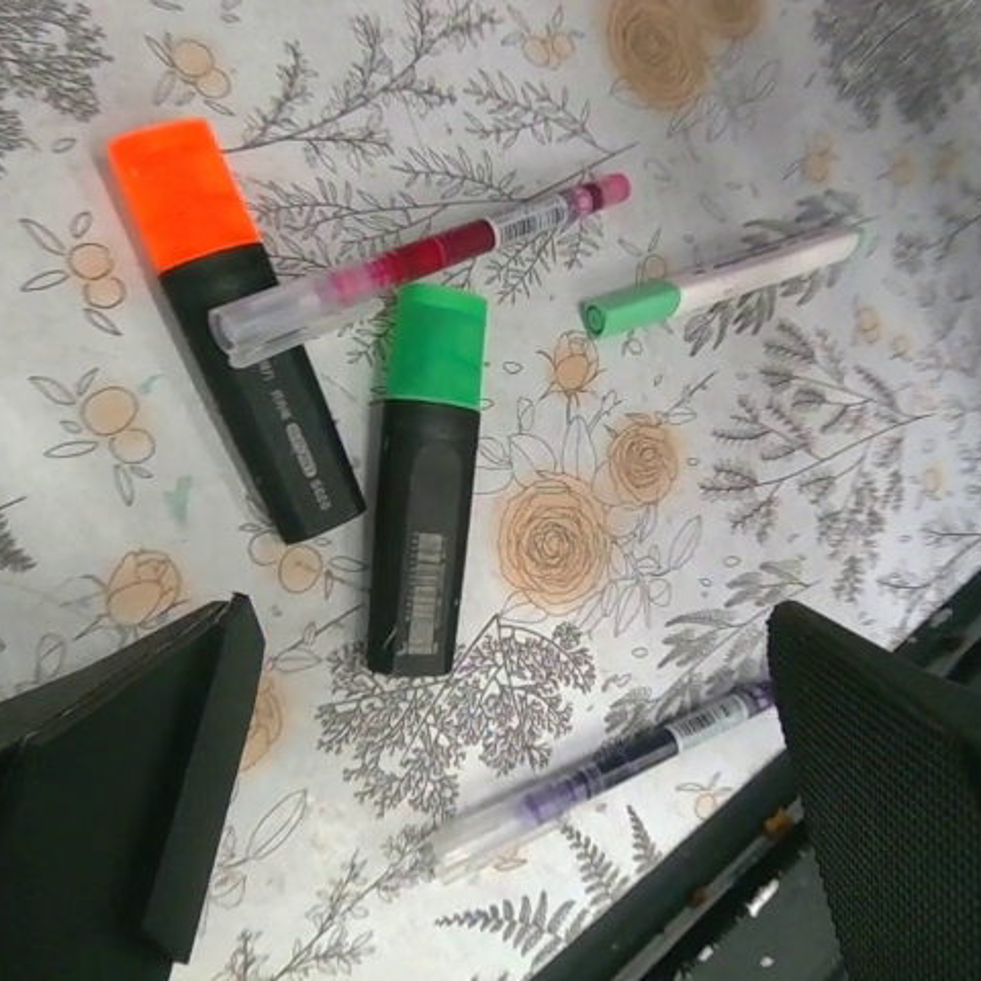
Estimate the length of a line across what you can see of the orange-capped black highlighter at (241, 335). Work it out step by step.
Real size ≈ 10.5 cm
Edge pixels: (151, 127), (326, 529)
Size in pixels = √((326 − 151)² + (529 − 127)²) = 438 px
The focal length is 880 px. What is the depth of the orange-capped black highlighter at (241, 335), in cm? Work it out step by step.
Depth = focal length × real size / size in pixels = 880 × 10.5 / 438 = 21.1 cm
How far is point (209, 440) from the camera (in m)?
0.223
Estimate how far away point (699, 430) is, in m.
0.296
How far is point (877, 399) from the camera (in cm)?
33.6
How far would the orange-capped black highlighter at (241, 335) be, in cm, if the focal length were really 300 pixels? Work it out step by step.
Depth = focal length × real size / size in pixels = 300 × 10.5 / 438 = 7.2 cm
